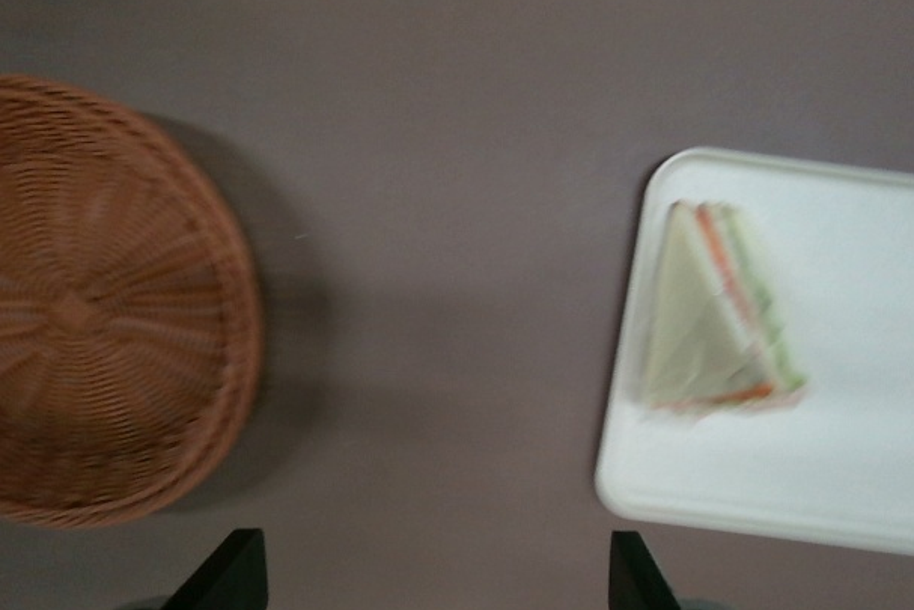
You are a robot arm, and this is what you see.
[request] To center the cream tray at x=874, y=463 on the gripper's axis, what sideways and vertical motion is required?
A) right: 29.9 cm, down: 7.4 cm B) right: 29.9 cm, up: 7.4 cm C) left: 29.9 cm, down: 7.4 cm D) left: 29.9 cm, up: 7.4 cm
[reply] A
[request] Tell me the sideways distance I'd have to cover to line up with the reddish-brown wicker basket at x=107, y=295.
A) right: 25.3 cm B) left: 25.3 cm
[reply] B
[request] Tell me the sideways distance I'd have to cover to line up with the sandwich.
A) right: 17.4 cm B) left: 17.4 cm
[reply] A
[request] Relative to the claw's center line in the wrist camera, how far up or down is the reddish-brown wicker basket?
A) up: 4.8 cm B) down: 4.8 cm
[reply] A
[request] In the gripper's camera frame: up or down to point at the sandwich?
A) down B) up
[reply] B
